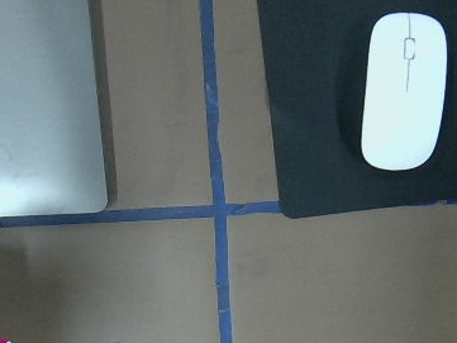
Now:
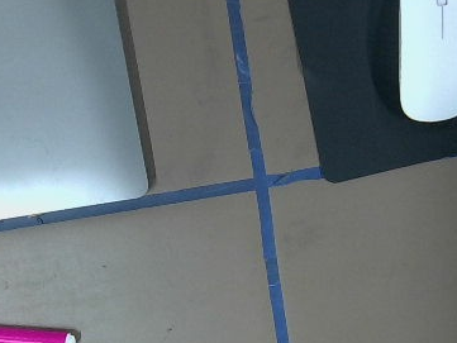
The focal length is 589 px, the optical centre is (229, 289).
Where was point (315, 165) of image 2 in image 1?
[274, 199]
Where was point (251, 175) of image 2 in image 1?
[210, 202]
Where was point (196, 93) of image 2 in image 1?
[164, 116]
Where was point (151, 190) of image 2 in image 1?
[110, 206]
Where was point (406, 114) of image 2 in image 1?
[366, 160]
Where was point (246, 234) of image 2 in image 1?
[200, 259]
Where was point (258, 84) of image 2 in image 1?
[225, 114]
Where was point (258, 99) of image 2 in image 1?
[224, 129]
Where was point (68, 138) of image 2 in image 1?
[33, 147]
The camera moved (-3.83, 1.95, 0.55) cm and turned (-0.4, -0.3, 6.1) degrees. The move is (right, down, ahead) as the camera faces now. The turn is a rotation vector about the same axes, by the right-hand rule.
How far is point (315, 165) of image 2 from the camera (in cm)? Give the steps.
In image 1: (274, 199)
Lens distortion: small
Without the rotation = (274, 199) rotated by (0.4, 0.3, -6.1) degrees = (267, 190)
Disparity in x = 267 − 315 = -48 px
Pixels from centre = 267 − 229 = 38 px
Depth = (focal length × move right − pixels from centre × move ahead) ÷ disparity = (589 × (-3.83) − 38 × 0.55) ÷ (-48) = (-2255.87 − 20.9) ÷ (-48) = -2276.77 ÷ (-48) = 47.4 cm
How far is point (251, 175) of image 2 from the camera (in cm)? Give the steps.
In image 1: (210, 202)
Lens distortion: small
Without the rotation = (210, 202) rotated by (0.4, 0.3, -6.1) degrees = (204, 200)
Disparity in x = 204 − 251 = -47 px
Pixels from centre = 204 − 229 = -25 px
Depth = (focal length × move right − pixels from centre × move ahead) ÷ disparity = (589 × (-3.83) − (-25) × 0.55) ÷ (-47) = (-2255.87 − (-13.75)) ÷ (-47) = -2242.12 ÷ (-47) = 47.7 cm
